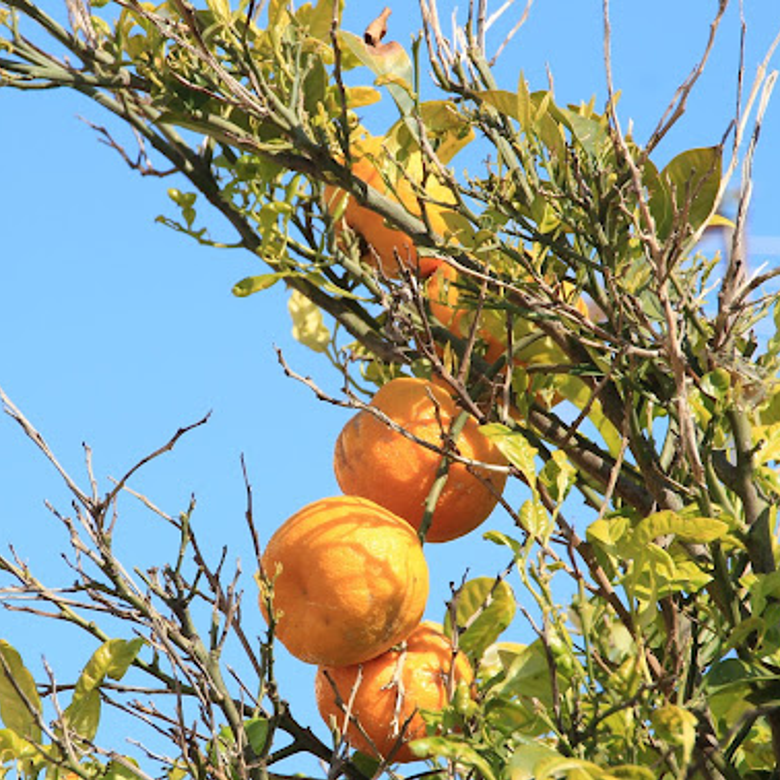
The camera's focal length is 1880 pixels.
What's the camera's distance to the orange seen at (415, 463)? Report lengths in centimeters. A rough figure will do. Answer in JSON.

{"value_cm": 91}

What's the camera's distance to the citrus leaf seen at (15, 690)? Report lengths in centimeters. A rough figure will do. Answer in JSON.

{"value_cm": 79}

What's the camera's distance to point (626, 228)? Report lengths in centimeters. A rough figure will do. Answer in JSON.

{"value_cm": 84}

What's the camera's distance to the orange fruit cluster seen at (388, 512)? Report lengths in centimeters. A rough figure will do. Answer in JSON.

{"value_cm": 89}

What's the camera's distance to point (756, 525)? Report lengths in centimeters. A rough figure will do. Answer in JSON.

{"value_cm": 77}

